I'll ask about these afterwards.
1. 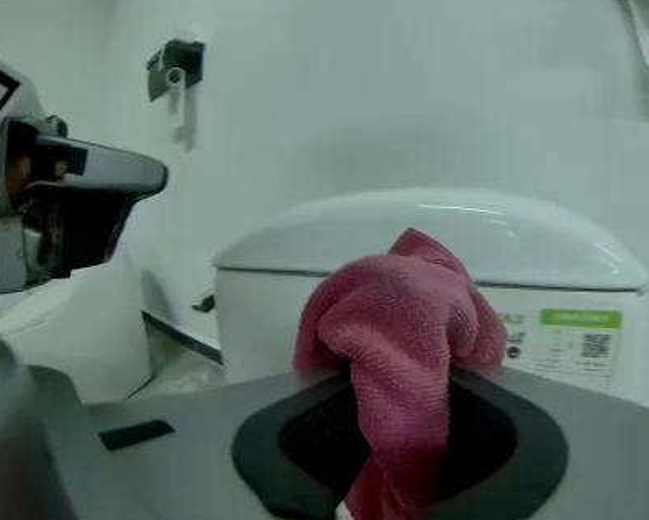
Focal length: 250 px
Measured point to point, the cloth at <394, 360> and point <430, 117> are 406 mm apart.
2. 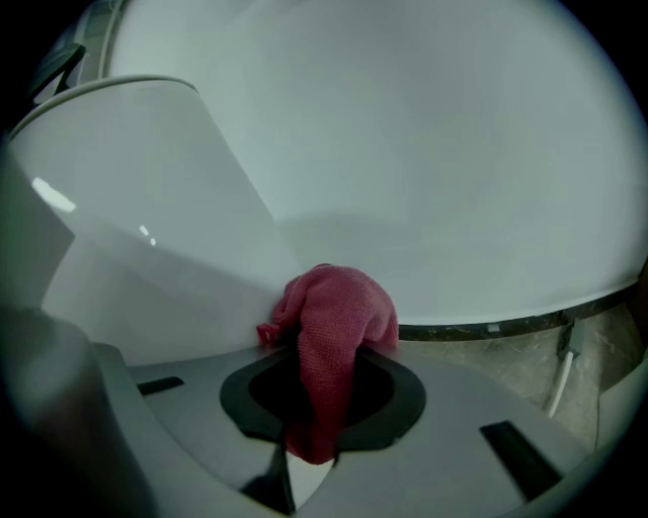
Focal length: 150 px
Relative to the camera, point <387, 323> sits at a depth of 101 mm.
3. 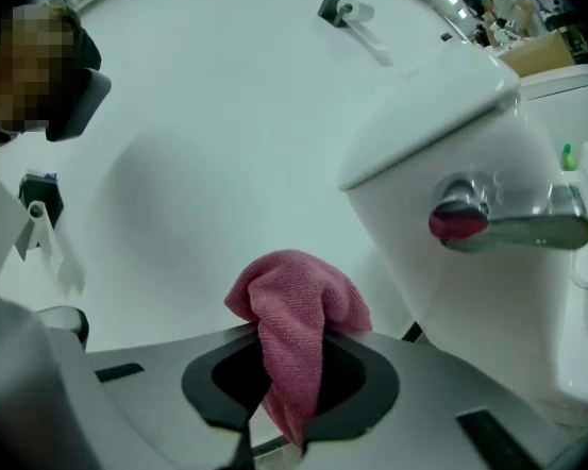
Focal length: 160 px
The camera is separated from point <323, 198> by 311 mm.
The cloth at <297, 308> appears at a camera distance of 82 mm.
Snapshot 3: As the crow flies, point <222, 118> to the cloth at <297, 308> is 347 mm.
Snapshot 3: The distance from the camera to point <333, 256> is 320 mm.
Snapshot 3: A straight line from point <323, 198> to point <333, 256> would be 119 mm long.
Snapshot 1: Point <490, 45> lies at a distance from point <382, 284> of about 445 mm.
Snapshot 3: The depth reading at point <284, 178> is 291 mm.
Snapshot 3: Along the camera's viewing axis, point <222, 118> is 257 mm out.
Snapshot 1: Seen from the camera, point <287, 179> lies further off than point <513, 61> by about 311 mm.
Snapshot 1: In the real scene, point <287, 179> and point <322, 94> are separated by 195 mm, point to point.
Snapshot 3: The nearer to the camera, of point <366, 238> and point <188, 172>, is point <188, 172>.
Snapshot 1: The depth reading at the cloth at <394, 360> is 80 mm.
